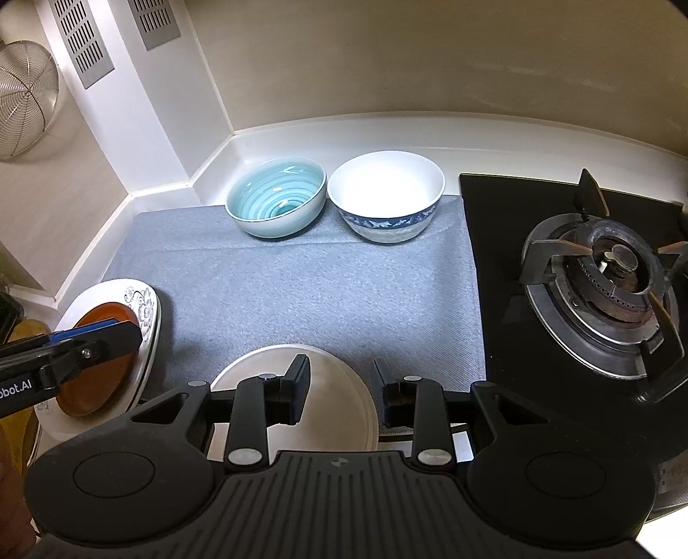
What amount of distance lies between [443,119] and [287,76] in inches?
9.47

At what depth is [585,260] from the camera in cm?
22.3

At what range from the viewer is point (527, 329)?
0.241m

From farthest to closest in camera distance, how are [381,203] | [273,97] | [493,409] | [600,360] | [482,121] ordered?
[273,97] > [482,121] > [381,203] > [600,360] > [493,409]

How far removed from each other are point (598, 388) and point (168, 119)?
57.2 cm

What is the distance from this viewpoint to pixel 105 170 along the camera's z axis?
39.6 centimetres

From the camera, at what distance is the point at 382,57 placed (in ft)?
1.173

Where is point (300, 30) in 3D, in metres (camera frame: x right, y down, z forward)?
(-0.053, -0.360, 0.339)

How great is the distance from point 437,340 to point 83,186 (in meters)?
0.522

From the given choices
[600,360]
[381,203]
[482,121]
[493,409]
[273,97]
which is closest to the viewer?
[493,409]

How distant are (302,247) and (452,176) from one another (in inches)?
8.80

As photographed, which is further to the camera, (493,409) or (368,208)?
(368,208)

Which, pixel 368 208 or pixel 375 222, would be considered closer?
pixel 375 222

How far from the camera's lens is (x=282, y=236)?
0.358m

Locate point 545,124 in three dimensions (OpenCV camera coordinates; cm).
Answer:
(30.8, -24.2, 35.7)

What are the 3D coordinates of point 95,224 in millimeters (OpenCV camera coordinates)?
(-385, -101, 394)

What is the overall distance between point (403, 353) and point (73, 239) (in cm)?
47.8

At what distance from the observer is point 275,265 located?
0.342m

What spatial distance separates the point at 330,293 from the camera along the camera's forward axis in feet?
1.006

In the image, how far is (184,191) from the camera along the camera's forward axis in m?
0.424

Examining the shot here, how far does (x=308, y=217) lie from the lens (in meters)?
0.344

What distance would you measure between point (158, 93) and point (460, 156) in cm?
43.5

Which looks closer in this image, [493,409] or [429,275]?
[493,409]
